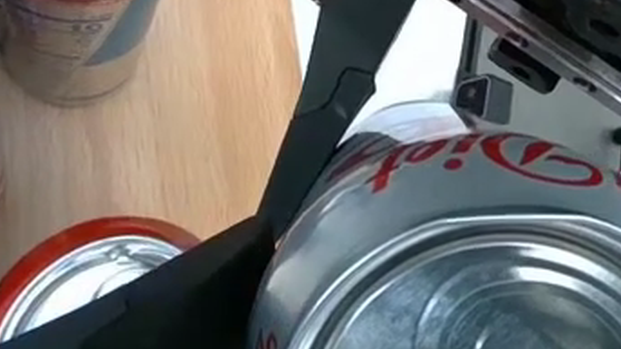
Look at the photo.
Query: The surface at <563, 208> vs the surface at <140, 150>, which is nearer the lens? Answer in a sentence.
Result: Comparing the surface at <563, 208> with the surface at <140, 150>, the nearer to the camera is the surface at <563, 208>.
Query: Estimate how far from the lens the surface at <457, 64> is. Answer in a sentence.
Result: The camera sees the surface at <457, 64> at a depth of 0.506 m.
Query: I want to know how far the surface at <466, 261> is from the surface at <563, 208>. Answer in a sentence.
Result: A string stretched from the surface at <466, 261> to the surface at <563, 208> would measure 0.013 m.
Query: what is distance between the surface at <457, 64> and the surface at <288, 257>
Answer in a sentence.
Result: As the crow flies, the surface at <457, 64> to the surface at <288, 257> is 0.458 m.
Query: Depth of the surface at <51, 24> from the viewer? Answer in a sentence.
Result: The surface at <51, 24> is at a depth of 0.166 m.
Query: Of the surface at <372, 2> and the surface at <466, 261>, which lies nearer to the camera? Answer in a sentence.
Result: When the surface at <372, 2> and the surface at <466, 261> are compared by distance to the camera, the closer is the surface at <466, 261>.
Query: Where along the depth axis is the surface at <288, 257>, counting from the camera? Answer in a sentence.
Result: In camera coordinates, the surface at <288, 257> has a depth of 0.083 m.
